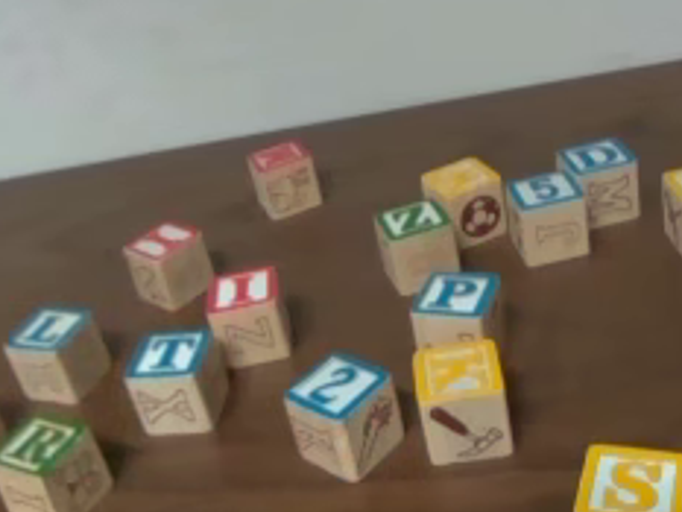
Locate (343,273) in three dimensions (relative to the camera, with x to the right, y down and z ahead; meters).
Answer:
(0.001, 0.009, 0.468)

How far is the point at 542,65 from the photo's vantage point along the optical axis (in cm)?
60.5

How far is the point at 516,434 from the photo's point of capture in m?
0.348

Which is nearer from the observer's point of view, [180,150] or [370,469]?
[370,469]

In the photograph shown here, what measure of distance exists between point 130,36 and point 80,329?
25.8 cm

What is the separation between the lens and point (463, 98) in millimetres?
617

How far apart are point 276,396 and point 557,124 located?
0.261m

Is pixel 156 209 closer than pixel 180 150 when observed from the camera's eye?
Yes

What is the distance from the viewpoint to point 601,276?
0.422 m

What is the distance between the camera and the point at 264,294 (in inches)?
16.02

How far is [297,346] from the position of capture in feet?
1.384

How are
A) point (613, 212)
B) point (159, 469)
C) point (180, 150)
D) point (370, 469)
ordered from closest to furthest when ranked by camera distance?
point (370, 469) → point (159, 469) → point (613, 212) → point (180, 150)

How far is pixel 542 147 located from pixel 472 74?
3.74 inches

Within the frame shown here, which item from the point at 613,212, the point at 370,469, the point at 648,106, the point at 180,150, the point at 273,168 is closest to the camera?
the point at 370,469

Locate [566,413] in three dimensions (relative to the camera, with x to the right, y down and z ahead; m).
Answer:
(0.083, 0.058, 0.352)

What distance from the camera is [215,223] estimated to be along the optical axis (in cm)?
53.8

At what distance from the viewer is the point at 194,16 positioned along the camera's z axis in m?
0.597

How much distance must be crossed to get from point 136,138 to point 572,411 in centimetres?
38.9

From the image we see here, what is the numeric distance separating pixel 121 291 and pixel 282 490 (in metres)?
0.185

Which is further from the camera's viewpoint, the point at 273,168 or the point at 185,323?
the point at 273,168

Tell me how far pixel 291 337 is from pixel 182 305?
68 millimetres

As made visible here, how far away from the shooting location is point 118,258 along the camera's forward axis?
527 mm

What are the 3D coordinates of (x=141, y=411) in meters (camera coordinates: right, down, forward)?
(-0.080, 0.062, 0.381)
